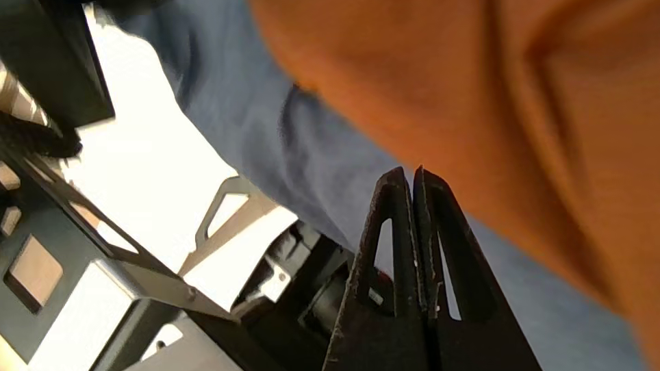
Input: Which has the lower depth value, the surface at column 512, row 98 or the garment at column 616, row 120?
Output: garment at column 616, row 120
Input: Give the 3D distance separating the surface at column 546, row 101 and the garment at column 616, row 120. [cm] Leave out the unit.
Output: 2.4
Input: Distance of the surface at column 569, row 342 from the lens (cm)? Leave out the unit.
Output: 18.2
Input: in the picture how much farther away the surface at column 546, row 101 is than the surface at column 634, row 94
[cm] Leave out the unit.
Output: 2.1
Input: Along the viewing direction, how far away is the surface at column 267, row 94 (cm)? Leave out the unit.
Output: 23.4
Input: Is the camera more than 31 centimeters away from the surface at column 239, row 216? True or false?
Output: True
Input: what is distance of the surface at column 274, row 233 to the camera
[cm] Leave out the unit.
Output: 72.4
